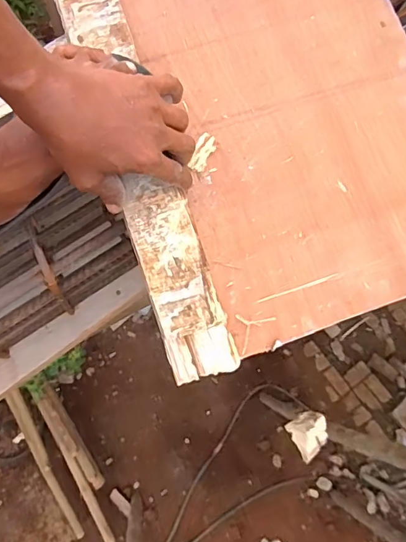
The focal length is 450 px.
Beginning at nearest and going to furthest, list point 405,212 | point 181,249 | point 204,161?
point 181,249
point 204,161
point 405,212

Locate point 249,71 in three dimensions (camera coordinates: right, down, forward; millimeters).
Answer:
(49, -206, 445)

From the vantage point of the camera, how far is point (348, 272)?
464 millimetres

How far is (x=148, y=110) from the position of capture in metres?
0.322

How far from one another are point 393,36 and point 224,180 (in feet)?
0.803

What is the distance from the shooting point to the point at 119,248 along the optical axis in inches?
19.90

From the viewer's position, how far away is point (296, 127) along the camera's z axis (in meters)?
0.455

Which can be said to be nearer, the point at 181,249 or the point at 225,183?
the point at 181,249

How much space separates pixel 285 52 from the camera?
45.1 cm

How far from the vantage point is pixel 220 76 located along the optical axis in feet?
1.439

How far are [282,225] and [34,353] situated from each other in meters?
0.393

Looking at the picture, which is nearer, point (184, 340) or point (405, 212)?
point (184, 340)

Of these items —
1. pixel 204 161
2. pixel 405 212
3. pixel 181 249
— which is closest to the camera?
pixel 181 249

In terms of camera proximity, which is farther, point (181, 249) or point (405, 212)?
point (405, 212)

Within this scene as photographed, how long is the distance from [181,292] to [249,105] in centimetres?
20.1

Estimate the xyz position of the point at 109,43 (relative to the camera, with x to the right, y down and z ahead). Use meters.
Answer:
(-0.084, -0.209, 0.375)

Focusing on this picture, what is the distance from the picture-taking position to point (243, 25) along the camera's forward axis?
444 mm

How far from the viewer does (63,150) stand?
303mm

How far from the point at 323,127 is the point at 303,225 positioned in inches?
4.05

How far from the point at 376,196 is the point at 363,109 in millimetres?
90

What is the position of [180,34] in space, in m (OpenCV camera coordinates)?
(-0.021, -0.243, 0.428)

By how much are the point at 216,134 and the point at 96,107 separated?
0.550 feet

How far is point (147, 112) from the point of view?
1.054 ft
